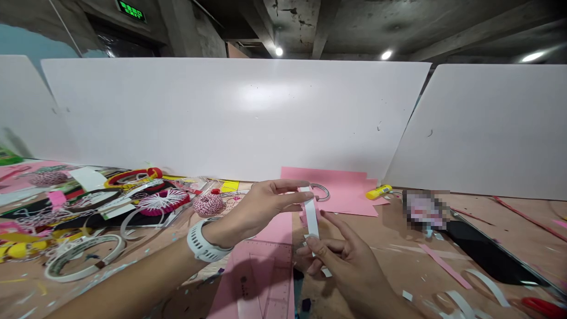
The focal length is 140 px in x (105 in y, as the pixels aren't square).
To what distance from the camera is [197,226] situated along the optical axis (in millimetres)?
198

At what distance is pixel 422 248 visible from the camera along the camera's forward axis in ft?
1.06

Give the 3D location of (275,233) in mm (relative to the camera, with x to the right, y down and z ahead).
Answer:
(-19, 235, 351)

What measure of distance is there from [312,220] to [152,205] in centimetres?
42.9

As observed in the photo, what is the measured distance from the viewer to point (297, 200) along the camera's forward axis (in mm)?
220

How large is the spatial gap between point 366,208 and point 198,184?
56.7 cm

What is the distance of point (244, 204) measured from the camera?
19.9 cm

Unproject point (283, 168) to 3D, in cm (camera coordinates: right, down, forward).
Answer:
(0.1, 4.4, 52.7)

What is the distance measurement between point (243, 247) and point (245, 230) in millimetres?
183

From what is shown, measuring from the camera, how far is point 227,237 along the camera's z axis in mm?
184

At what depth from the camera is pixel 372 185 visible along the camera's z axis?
1.695 ft

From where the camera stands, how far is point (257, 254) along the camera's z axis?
301mm

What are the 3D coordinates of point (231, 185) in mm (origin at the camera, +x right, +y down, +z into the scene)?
(-187, 123, 526)

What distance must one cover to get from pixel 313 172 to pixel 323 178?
1.89 inches

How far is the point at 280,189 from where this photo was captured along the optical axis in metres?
0.27

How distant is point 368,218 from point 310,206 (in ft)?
0.97

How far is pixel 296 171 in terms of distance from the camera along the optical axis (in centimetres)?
52.8
